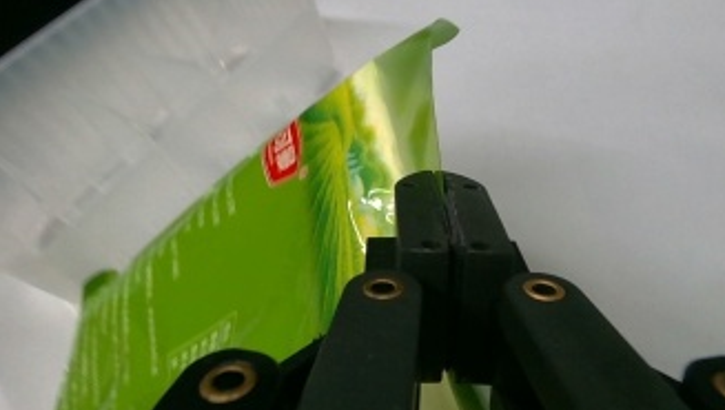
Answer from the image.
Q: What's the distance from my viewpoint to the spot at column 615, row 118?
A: 211 mm
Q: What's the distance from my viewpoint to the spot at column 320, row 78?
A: 315 mm
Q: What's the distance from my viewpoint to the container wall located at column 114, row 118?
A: 345 mm
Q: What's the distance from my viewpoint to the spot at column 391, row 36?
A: 329 mm
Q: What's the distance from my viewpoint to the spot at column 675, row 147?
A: 189 mm
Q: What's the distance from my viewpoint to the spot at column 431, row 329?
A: 82 mm
